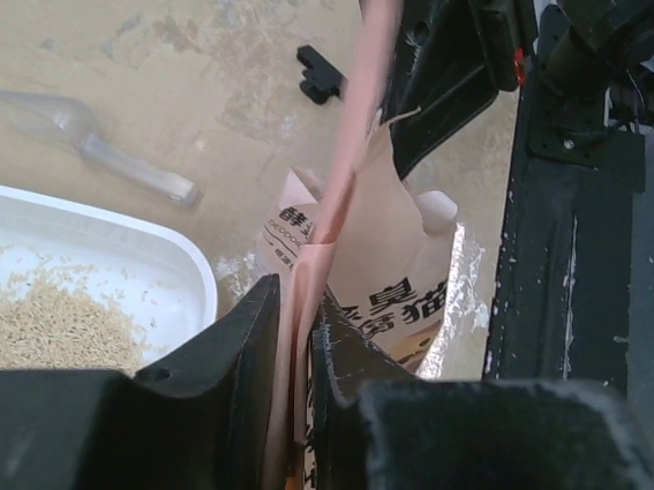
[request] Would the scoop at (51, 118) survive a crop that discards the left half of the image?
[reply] no
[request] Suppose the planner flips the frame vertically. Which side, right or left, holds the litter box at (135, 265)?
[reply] left
